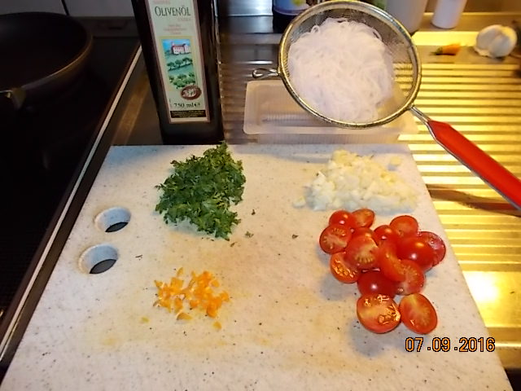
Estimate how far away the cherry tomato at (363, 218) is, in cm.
33.4
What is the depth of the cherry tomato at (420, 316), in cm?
27.3
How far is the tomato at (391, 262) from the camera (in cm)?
29.6
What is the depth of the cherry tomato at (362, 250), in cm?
30.3
